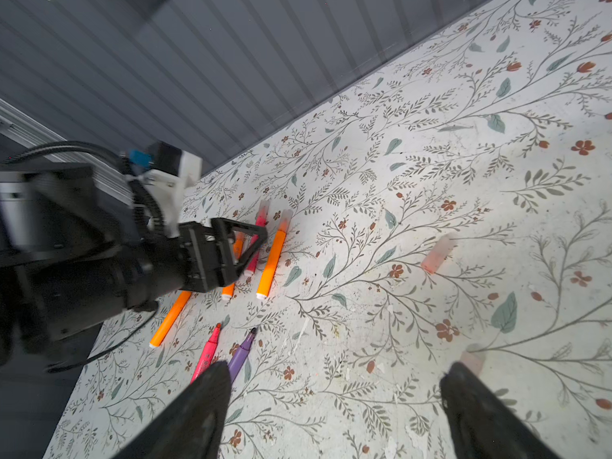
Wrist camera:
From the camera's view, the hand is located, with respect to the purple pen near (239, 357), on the right.
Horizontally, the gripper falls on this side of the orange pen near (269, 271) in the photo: right
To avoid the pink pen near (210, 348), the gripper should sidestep right.
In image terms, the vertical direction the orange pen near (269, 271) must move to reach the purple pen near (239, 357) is down.
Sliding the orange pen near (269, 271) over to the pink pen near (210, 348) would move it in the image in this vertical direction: down.
